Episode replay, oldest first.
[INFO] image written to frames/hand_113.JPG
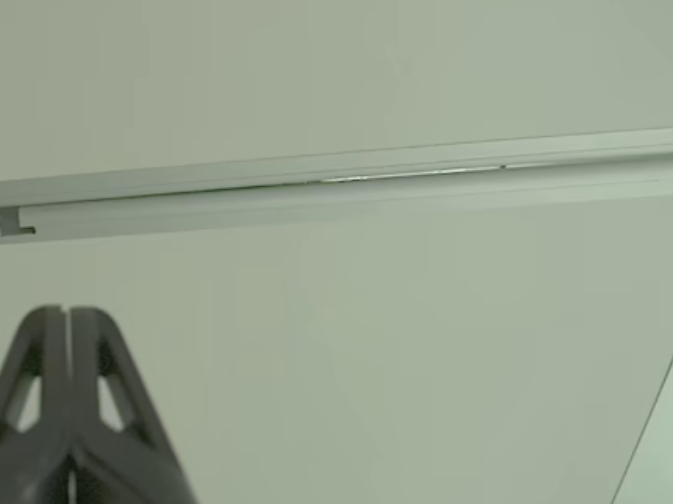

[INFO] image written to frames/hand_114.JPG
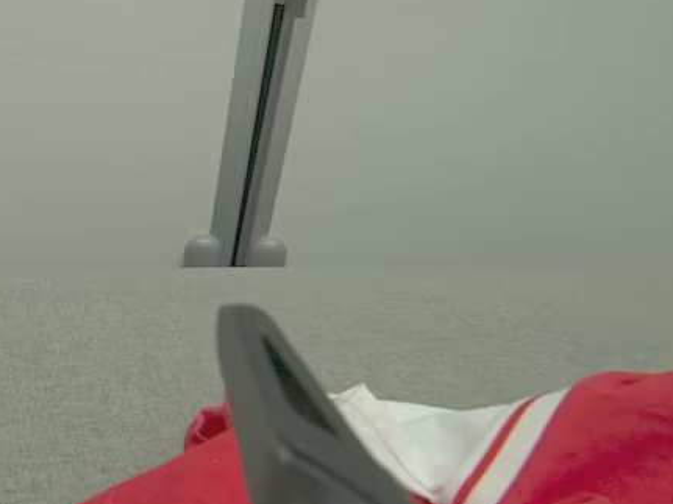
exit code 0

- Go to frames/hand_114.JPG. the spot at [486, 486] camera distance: 27.5 cm
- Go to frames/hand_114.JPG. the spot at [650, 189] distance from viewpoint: 101.5 cm
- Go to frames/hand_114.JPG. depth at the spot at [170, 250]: 82.1 cm
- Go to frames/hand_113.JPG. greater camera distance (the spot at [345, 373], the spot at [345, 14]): the spot at [345, 373]
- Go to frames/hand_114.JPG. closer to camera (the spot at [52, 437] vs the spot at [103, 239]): the spot at [52, 437]
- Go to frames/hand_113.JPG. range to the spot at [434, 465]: 107.2 cm
